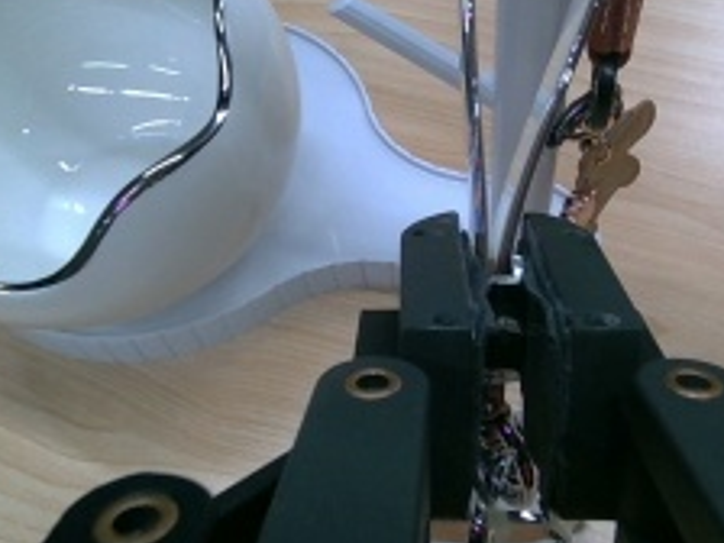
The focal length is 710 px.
**The copper pendant at (609,156) to the point at (567,134), how far?**
Approx. 0.019 metres.

**How far from the camera would you say the point at (256,360) is?**
Approx. 0.245 metres.

**Work out how far the point at (256,360) is from the point at (570,502).**
Approx. 0.175 metres.

**The copper pendant at (609,156) and the point at (570,502): which one is nearer to the camera?**
The point at (570,502).

**From the camera's point of view, is the point at (567,134) more than 0.1 metres away? Reply YES or NO.**
YES.

**Which sits further from the lens, the point at (114,260) or the point at (609,17)?**
The point at (114,260).

**I'd like to know the distance between the point at (609,17) and the point at (182,105).**
Approx. 0.157 metres.

